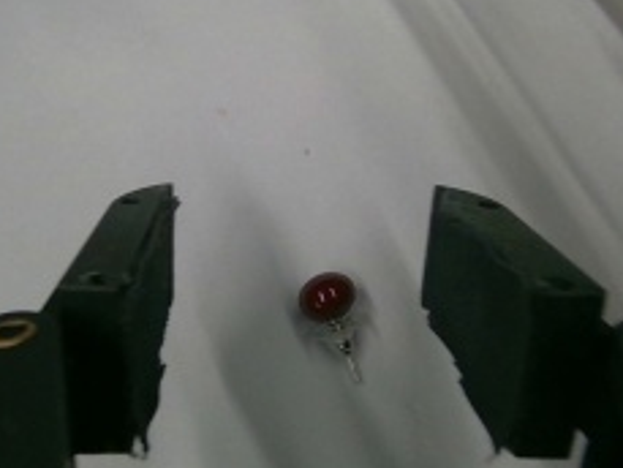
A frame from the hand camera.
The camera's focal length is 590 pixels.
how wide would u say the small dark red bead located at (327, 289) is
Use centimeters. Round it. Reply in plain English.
The estimated width of the small dark red bead located at (327, 289) is 1 cm.
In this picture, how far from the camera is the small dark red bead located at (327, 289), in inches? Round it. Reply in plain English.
The camera sees the small dark red bead located at (327, 289) at a depth of 4 in.
